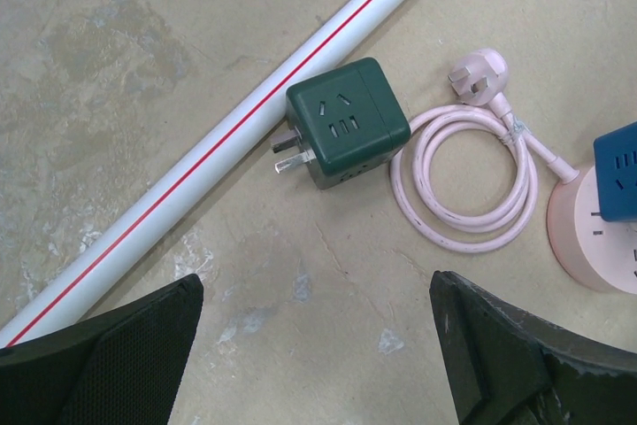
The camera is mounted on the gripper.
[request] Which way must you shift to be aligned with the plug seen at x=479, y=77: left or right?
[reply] right
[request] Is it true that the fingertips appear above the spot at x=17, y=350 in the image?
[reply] yes
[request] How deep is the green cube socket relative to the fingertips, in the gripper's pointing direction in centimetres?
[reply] 9.3
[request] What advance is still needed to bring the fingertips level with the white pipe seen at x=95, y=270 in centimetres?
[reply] 3.8
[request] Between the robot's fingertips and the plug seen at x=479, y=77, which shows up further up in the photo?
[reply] the plug seen at x=479, y=77
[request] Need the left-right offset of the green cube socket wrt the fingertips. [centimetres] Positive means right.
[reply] 1.2
